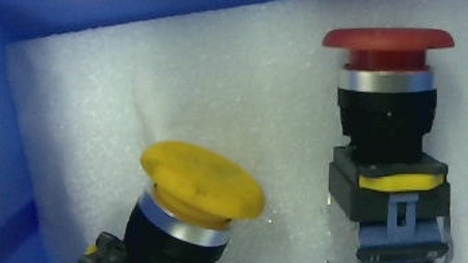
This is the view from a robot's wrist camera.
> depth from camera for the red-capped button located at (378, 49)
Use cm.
From where the picture was taken, the red-capped button located at (378, 49) is about 17.3 centimeters away.
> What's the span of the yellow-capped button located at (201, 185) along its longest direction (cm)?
The span of the yellow-capped button located at (201, 185) along its longest direction is 3.6 centimeters.
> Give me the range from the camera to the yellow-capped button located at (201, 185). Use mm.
In this image, the depth of the yellow-capped button located at (201, 185) is roughly 173 millimeters.
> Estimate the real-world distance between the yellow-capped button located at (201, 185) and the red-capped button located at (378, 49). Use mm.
distance from the yellow-capped button located at (201, 185) to the red-capped button located at (378, 49) is roughly 62 millimeters
